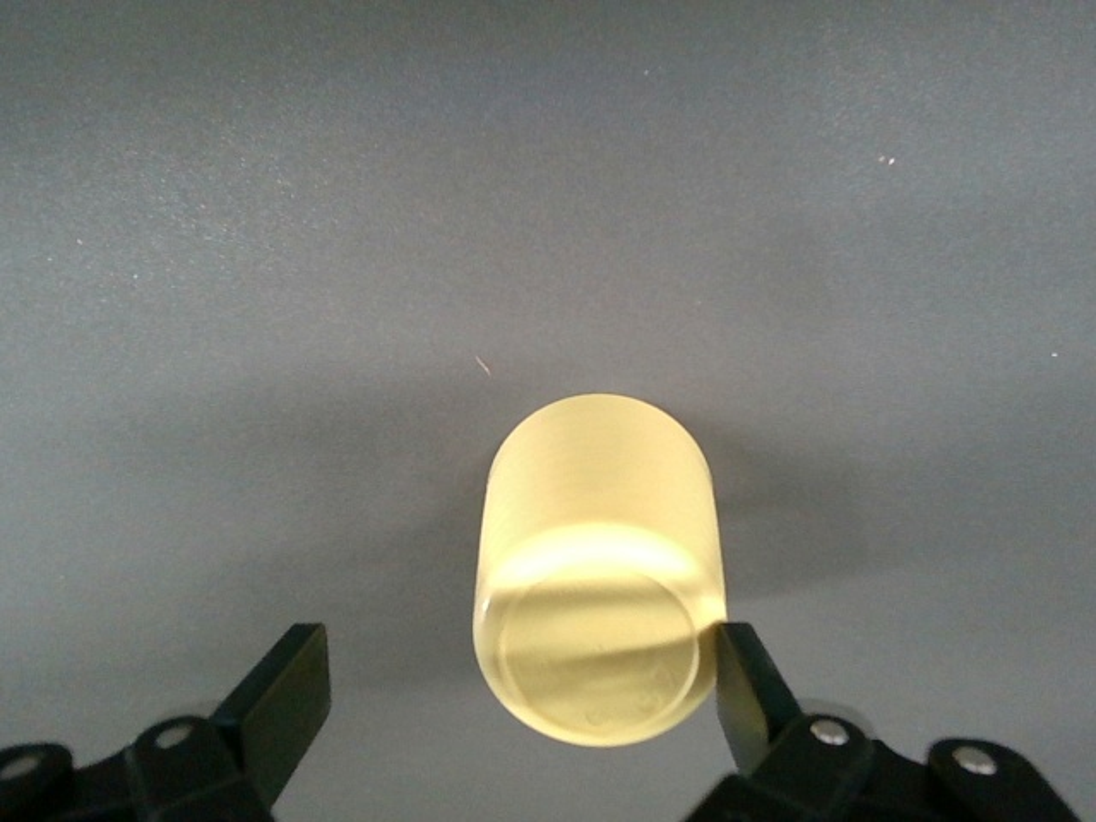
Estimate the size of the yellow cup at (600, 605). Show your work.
True size ≈ 9.7 cm
Edges: (589, 743), (617, 397)
Apparent size = sqrt((617 - 589)^2 + (743 - 397)^2) = 347 px
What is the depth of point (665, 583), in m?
0.137
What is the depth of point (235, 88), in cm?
19.3
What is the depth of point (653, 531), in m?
0.139
